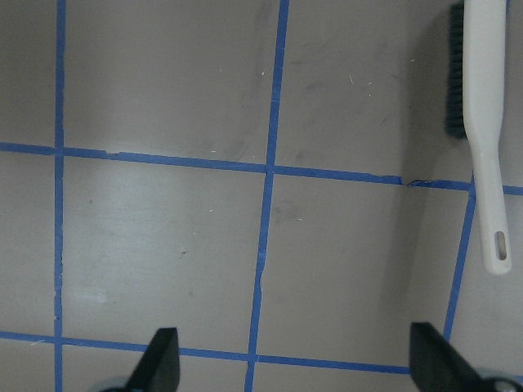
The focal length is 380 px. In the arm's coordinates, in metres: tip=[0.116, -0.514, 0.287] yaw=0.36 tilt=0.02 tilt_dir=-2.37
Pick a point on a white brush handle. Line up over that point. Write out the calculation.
White brush handle: pixel (485, 15)
Spot straight below the gripper: (279, 220)
Error right in the picture ~ 0.201 m
Error up in the picture ~ 0.207 m
Picture right, in the arm's axes = (cos(yaw), sin(yaw)) = (cos(0.36), sin(0.36)) = (0.936, 0.352)
Picture up, in the arm's axes = (-sin(yaw), cos(yaw)) = (-0.352, 0.936)
Move = error right * picture right + error up * picture up = 0.201 * (0.936, 0.352) + 0.207 * (-0.352, 0.936) = (0.115, 0.265) m
Goal = tip + move = (0.116, -0.514) + (0.115, 0.265) = (0.231, -0.249) m
Distance to move = sqrt(0.115**2 + 0.265**2) = 0.289 m
Lined up before moving (within 0.02 m)? 0.289 >= 0.02, so no
